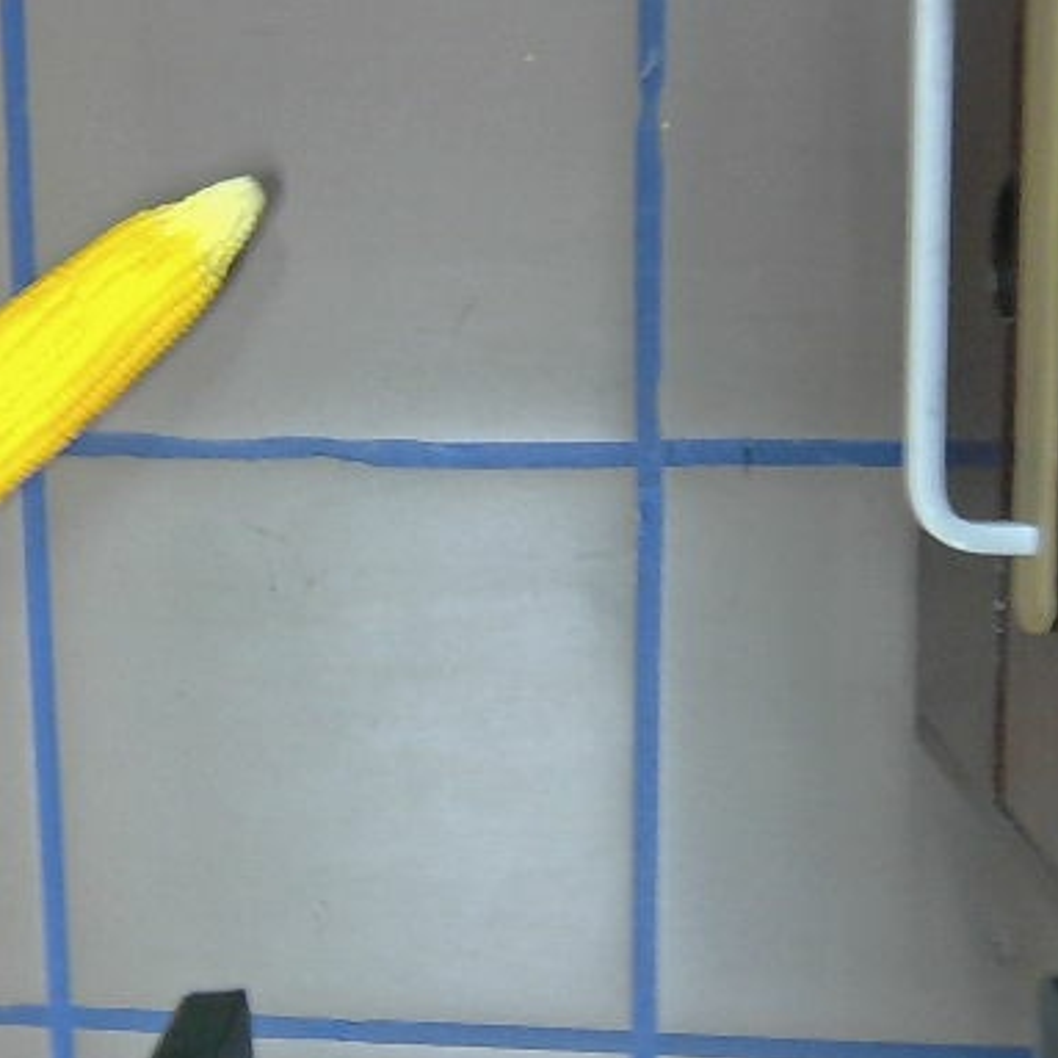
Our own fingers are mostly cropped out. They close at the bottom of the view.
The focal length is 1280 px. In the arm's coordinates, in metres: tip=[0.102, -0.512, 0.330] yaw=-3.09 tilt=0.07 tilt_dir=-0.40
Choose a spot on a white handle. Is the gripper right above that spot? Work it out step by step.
White handle: at (932, 216)
Spot straight below the gripper: (631, 627)
Offset right in the picture: about 0.077 m
Offset up in the picture: about 0.126 m
Picture right, in the arm's axes = (cos(yaw), sin(yaw)) = (cos(-3.09), sin(-3.09)) = (-0.999, -0.052)
Picture up, in the arm's axes = (-sin(yaw), cos(yaw)) = (0.052, -0.999)
Move = offset right * picture right + offset up * picture up = 0.077 * (-0.999, -0.052) + 0.126 * (0.052, -0.999) = (-0.070, -0.130) m
Target = tip + move = (0.102, -0.512) + (-0.070, -0.130) = (0.032, -0.642) m
Length of the move = sqrt((-0.070)^2 + (-0.130)^2) = 0.148 m
Lined up (within 0.02 m)? 0.148 >= 0.02, so no
